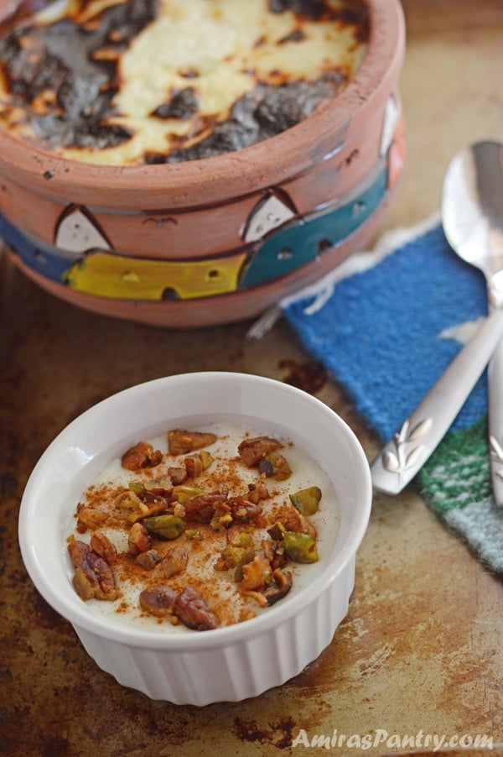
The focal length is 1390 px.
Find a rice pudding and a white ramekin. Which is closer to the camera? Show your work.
Rice pudding: at (200, 529), depth ≈ 38.0 cm
White ramekin: at (223, 646), depth ≈ 34.3 cm
Comparison: 34.3 < 38.0
Closer: white ramekin
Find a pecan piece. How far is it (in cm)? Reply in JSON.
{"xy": [91, 573], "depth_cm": 36.8}
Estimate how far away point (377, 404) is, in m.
0.442
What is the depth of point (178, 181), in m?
0.405
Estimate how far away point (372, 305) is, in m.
0.478
